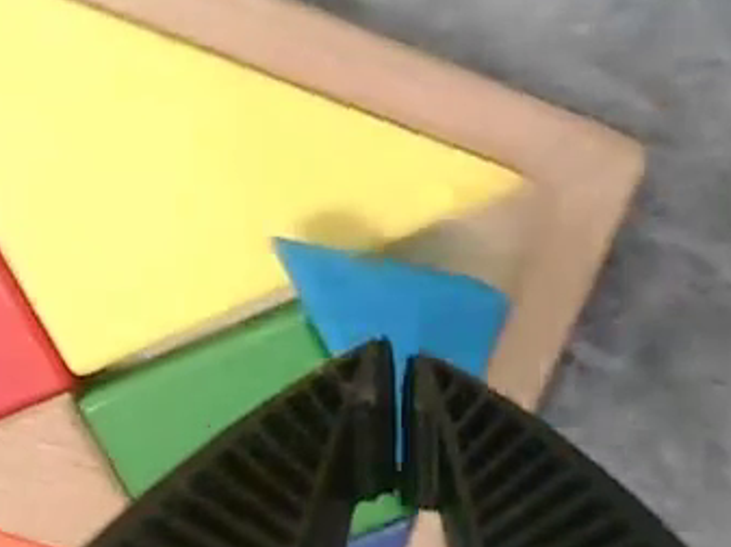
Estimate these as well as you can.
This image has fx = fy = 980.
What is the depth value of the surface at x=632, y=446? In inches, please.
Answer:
6.2 inches
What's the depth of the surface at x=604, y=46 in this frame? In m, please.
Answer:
0.139 metres
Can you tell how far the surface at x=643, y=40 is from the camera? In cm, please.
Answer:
13.8 centimetres
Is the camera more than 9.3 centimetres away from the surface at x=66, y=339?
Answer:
Yes
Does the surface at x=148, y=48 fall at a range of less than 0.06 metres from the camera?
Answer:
No
